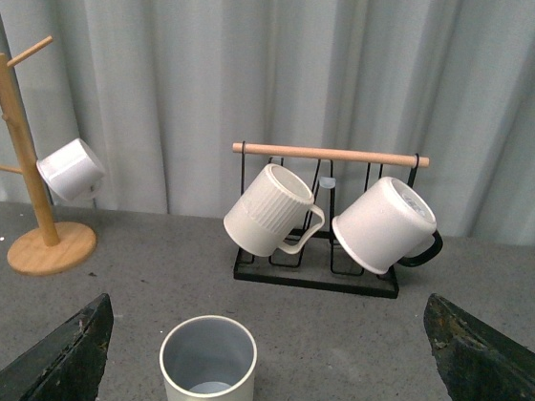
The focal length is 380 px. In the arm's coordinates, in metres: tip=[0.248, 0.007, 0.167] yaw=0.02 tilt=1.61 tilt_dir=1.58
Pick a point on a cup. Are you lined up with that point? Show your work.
Cup: pixel (208, 352)
Going straight down, the gripper lands: below the image
Offset right in the image ~ -0.035 m
Offset up in the image ~ 0.195 m
Image right, in the arm's axes = (cos(yaw), sin(yaw)) = (cos(0.02), sin(0.02)) = (1.000, 0.020)
Image up, in the arm's axes = (-sin(yaw), cos(yaw)) = (-0.020, 1.000)
Move = offset right * image right + offset up * image up = -0.035 * (1.000, 0.020) + 0.195 * (-0.020, 1.000) = (-0.039, 0.194) m
Goal = tip + move = (0.248, 0.007) + (-0.039, 0.194) = (0.209, 0.201) m
Length of the move = sqrt((-0.039)**2 + 0.194**2) = 0.198 m
Lined up (within 0.02 m)? 0.198 >= 0.02, so no
